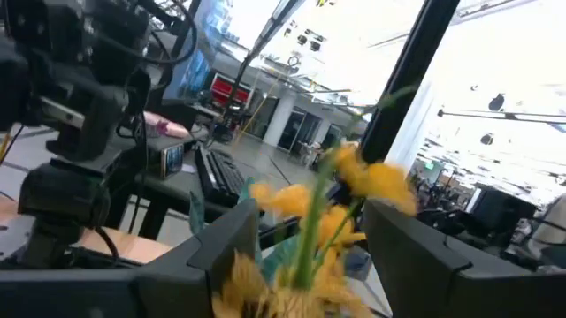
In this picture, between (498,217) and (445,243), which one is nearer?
(445,243)

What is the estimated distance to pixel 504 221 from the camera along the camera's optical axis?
418mm

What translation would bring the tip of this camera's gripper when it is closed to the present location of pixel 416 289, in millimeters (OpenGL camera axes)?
(22, -13, 39)

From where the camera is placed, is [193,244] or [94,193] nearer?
[193,244]

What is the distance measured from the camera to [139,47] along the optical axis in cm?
32.1

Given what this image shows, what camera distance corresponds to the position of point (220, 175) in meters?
0.78

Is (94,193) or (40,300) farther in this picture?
(94,193)

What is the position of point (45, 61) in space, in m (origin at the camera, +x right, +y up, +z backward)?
(-0.207, 0.086, -0.244)

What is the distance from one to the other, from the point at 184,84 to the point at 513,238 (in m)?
0.81

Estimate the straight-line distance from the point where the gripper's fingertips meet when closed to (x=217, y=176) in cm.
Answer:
67.7

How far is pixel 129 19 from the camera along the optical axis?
0.30m

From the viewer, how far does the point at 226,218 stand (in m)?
0.09

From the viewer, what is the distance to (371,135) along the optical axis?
1.242ft

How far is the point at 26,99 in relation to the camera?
244mm

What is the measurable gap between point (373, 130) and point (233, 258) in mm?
339

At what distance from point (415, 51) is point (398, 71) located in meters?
0.03

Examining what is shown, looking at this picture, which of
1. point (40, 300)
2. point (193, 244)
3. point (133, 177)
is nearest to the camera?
point (40, 300)

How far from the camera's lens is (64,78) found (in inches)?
10.05

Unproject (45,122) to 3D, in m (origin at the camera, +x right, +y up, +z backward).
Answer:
(-0.224, 0.036, -0.264)

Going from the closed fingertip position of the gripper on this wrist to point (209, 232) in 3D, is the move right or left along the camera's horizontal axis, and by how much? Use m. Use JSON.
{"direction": "left", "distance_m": 0.031}

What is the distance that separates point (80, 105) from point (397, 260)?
313mm

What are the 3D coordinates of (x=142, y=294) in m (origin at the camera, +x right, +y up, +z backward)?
(-0.018, -0.016, -0.035)

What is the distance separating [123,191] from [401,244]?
0.66m

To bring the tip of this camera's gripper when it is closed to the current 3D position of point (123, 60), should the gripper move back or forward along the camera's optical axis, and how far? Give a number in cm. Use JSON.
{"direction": "forward", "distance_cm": 20.4}

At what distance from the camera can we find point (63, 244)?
359 millimetres

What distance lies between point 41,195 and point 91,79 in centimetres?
16.2

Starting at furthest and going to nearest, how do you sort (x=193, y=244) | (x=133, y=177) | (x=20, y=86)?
(x=133, y=177) > (x=20, y=86) > (x=193, y=244)
